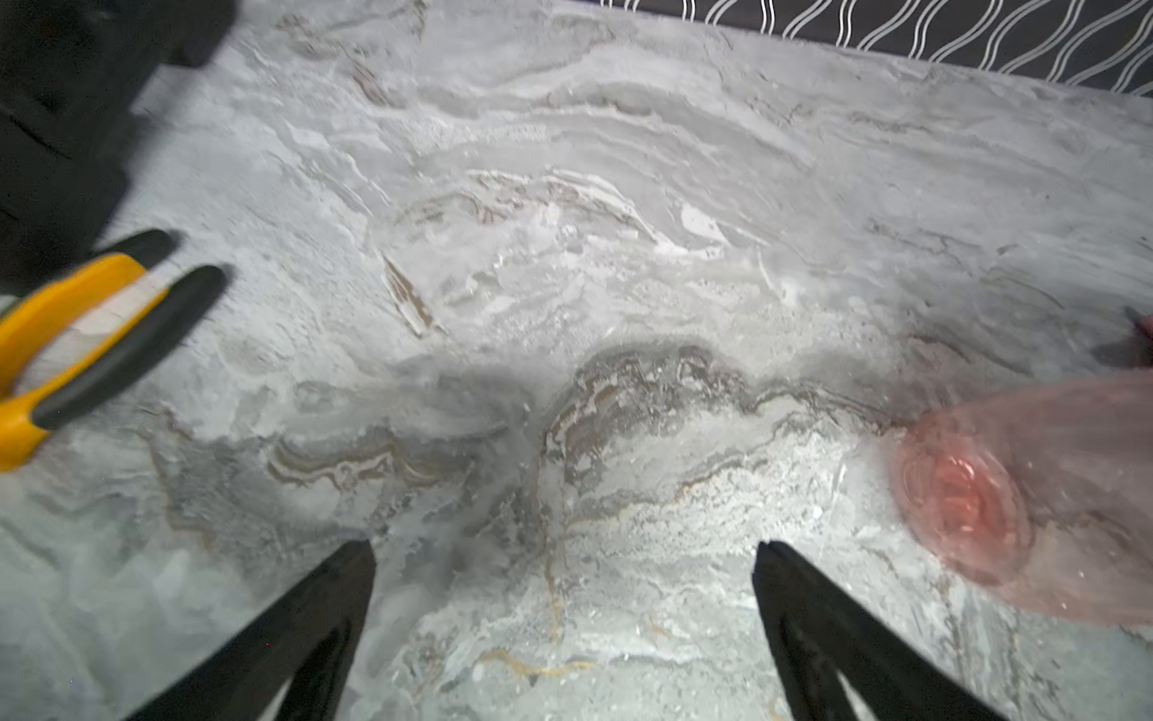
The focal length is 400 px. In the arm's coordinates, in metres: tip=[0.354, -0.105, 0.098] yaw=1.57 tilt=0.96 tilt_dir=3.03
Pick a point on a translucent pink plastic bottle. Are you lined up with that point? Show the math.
Translucent pink plastic bottle: pixel (1022, 471)
Going straight down, the gripper lands at: (536, 569)
Gap right in the image ~ 0.265 m
Gap up in the image ~ 0.042 m
Image right, in the arm's axes = (cos(yaw), sin(yaw)) = (cos(1.57), sin(1.57)) = (0.001, 1.000)
Image up, in the arm's axes = (-sin(yaw), cos(yaw)) = (-1.000, 0.001)
Move = gap right * image right + gap up * image up = 0.265 * (0.001, 1.000) + 0.042 * (-1.000, 0.001) = (-0.042, 0.265) m
Goal = tip + move = (0.354, -0.105) + (-0.042, 0.265) = (0.312, 0.160) m
Length of the move = sqrt((-0.042)**2 + 0.265**2) = 0.268 m
Lined up (within 0.02 m)? 0.268 >= 0.02, so no
